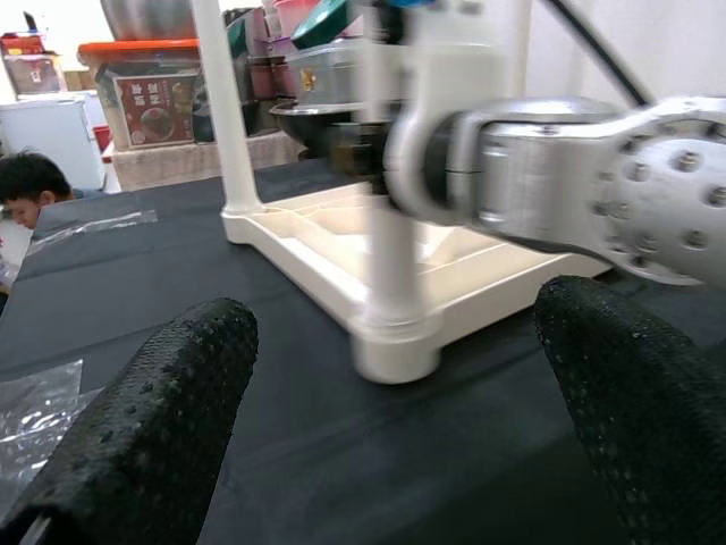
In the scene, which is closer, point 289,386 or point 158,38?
point 289,386

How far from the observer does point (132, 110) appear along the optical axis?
1169 mm

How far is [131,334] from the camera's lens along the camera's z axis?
374 millimetres

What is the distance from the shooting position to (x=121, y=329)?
381 mm

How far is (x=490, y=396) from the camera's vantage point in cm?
27.6

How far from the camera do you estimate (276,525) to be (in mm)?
210

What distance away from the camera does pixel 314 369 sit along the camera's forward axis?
1.028ft

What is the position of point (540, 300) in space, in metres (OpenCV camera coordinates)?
(0.037, 0.007, 0.098)

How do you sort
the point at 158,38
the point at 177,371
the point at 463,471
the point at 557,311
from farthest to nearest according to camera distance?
the point at 158,38 → the point at 463,471 → the point at 557,311 → the point at 177,371

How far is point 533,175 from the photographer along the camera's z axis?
15.7 centimetres

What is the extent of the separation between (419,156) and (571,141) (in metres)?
0.067

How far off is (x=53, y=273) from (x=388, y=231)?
43.5 centimetres

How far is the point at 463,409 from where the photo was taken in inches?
10.57

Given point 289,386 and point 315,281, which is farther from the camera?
point 315,281

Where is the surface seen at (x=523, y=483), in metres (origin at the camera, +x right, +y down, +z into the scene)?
(0.076, 0.103, 0.222)

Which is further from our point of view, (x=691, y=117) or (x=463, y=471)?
(x=463, y=471)

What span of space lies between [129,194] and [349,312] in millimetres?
640

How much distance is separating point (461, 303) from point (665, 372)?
0.242 m

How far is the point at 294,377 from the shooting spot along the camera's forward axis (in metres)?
0.308

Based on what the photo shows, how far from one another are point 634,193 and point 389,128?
11.2cm

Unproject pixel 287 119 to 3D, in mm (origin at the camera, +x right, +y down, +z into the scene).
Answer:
(-184, -353, 1087)

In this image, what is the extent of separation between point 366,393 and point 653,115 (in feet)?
0.697

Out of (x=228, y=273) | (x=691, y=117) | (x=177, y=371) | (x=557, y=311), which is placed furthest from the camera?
(x=228, y=273)
